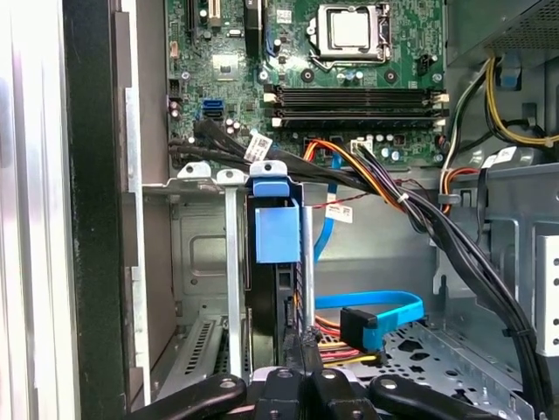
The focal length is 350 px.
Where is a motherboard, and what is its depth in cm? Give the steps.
Pixel: (295, 72)
Edge pixels: (169, 84), (443, 84)
Apparent span = 443 - 169 = 274 px
Real span ~ 24.1 cm
Depth = focal length * real span / apparent span = 350 * 24.1 / 274 = 30.8 cm
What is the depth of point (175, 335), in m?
0.291
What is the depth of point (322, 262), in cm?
32.8
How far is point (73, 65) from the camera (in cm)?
13.7
